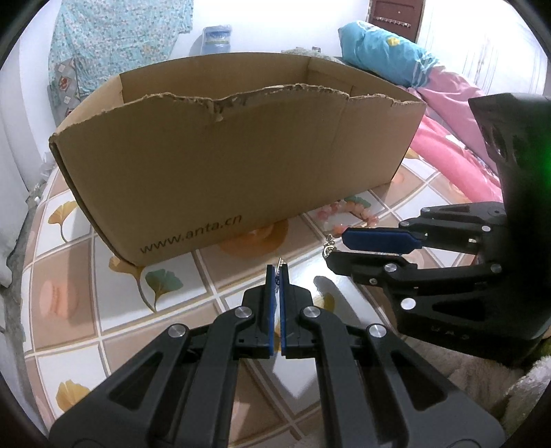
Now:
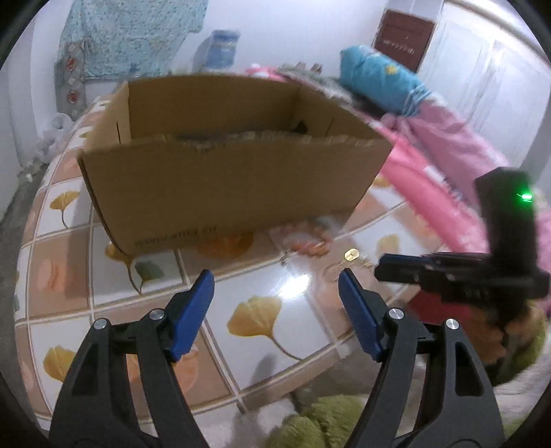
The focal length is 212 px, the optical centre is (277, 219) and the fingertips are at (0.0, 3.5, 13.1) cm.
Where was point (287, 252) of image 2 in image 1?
[330, 238]
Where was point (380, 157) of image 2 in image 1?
[416, 117]
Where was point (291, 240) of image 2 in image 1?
[332, 223]
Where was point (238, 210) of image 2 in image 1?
[266, 193]
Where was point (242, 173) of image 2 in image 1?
[266, 141]
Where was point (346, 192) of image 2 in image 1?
[384, 162]
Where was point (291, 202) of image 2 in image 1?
[327, 177]
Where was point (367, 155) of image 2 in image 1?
[405, 115]
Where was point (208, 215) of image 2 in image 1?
[230, 202]
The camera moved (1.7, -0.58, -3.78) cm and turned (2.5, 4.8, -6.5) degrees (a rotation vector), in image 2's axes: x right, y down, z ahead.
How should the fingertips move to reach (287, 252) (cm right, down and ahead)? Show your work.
Same point in image 1: (330, 238)
Lens distortion: small
Without the rotation = (330, 238) rotated by (-2.5, -4.8, 6.5) degrees = (309, 252)
Disparity in x = 309 − 287 = 22 px
Pixels from centre = 309 − 277 = 32 px
Depth = (focal length × move right − pixels from centre × move ahead) / disparity = (212 × 1.7 − 32 × (-3.78)) / 22 = (360.4 − (-120.96)) / 22 = 481.36 / 22 = 21.9 cm
Right of the camera = (x − centre x) × depth / focal length = (287 − 277) × 21.9 / 212 = 1.0 cm
Down from the camera = (y − centre y) × depth / focal length = (252 − 219) × 21.9 / 212 = 3.4 cm
From the fingertips = (right, down, depth) − fingertips = (1.0, 3.4, 21.9) − (0.0, 3.5, 13.1) = (1.0, -0.1, 8.8) cm
Between the fingers? no
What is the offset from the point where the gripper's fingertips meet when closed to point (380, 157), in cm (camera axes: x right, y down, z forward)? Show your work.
Same point in image 1: (416, 117)
Lens distortion: too large to triangulate
Depth by eye ≈ 21.9 cm
Right of the camera ≈ 12.0 cm
Down from the camera ≈ -7.2 cm
From the fingertips = (right, down, depth) − fingertips = (12.0, -7.2, 21.9) − (0.0, 3.5, 13.1) = (12.0, -10.7, 8.8) cm
Between the fingers? no
